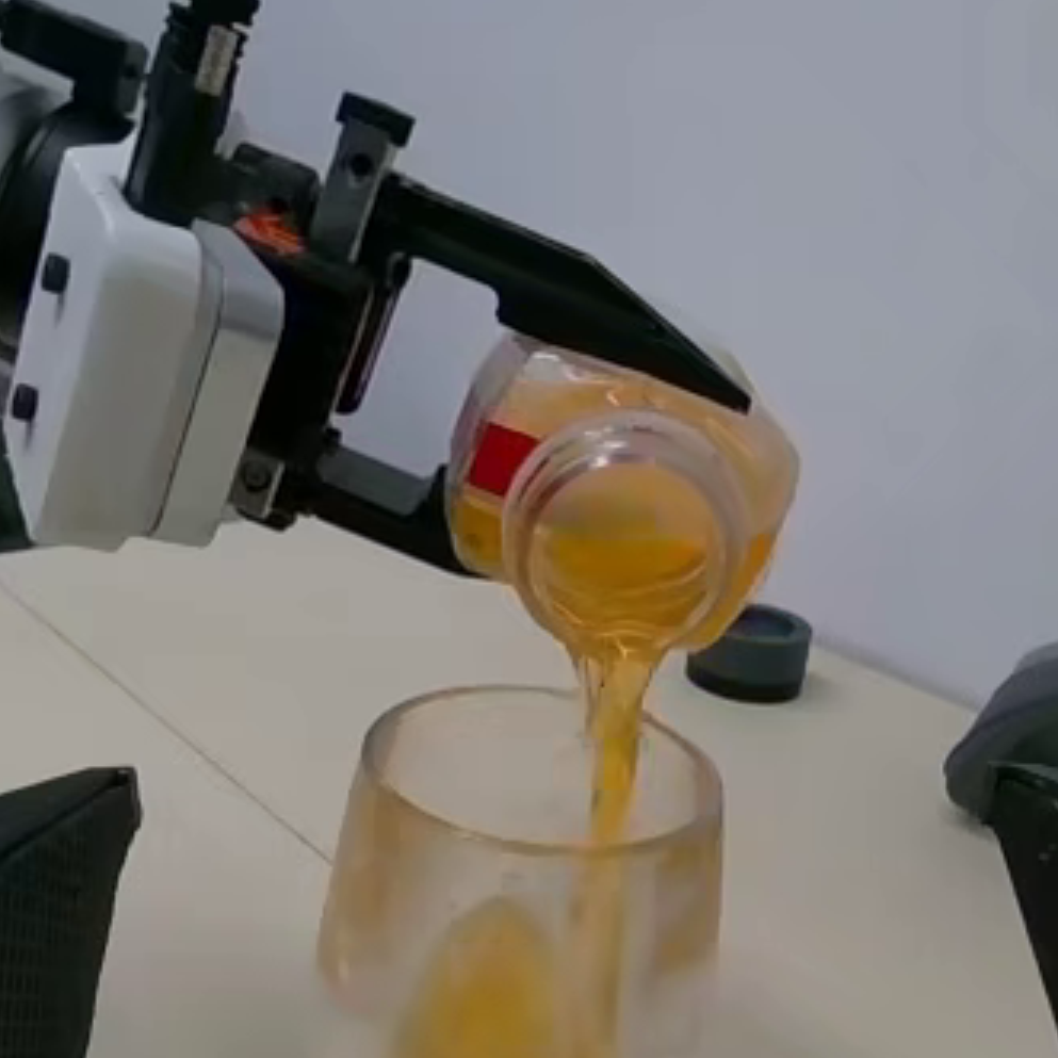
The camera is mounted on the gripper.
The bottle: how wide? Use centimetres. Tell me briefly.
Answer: Just about 6.0 centimetres.
